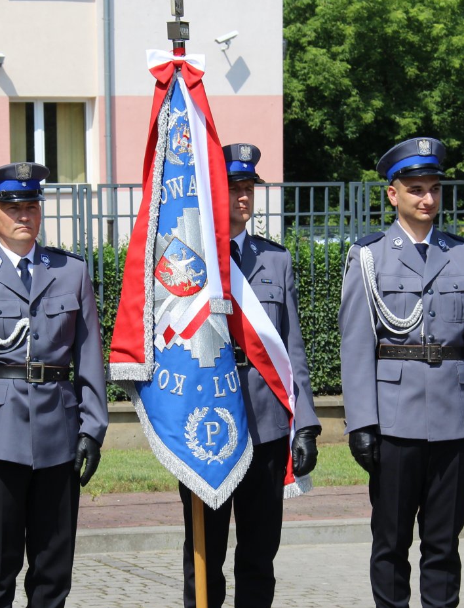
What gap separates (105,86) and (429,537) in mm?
16020

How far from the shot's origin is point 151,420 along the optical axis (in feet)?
18.3

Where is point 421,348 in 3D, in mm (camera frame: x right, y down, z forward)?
(799, 190, 5750)

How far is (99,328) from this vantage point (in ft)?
18.7

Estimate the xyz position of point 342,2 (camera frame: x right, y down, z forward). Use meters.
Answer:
(3.55, -9.69, 44.02)

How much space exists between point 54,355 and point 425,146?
5.91 ft

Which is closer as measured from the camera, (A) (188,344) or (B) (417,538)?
(A) (188,344)

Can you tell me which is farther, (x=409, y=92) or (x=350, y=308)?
(x=409, y=92)

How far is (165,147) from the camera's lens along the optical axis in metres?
5.63

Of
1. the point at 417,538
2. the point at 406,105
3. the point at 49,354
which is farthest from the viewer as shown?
the point at 406,105

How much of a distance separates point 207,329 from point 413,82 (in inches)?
1570

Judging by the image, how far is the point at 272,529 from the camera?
5.63m

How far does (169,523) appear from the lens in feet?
30.7

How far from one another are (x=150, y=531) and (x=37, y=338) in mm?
3817

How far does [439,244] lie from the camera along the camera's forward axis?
5.90 meters

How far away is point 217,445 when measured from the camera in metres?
5.45

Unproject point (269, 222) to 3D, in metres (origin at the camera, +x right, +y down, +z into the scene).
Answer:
(0.36, -0.79, 13.12)

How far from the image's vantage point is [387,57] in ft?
146

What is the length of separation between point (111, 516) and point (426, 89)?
3643 centimetres

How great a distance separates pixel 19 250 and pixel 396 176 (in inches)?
64.4

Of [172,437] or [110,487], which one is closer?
[172,437]

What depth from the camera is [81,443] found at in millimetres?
5480

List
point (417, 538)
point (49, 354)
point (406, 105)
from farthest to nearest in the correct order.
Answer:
point (406, 105)
point (417, 538)
point (49, 354)
